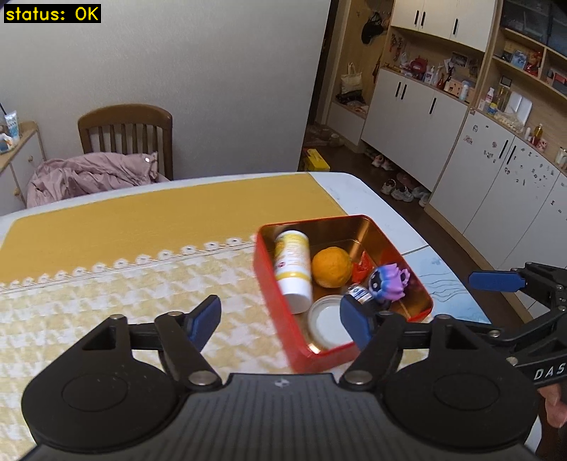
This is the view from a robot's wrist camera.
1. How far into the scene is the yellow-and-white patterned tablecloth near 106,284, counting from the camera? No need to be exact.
around 30 cm
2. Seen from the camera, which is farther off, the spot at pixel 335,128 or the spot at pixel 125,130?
the spot at pixel 335,128
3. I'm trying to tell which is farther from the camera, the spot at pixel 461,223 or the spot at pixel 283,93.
the spot at pixel 461,223
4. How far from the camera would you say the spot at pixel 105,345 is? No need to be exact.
around 8 cm
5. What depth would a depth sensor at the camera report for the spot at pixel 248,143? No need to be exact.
around 123 cm
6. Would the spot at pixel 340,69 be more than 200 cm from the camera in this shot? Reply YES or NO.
YES
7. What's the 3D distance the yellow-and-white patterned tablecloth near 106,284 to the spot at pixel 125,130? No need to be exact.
around 84 cm
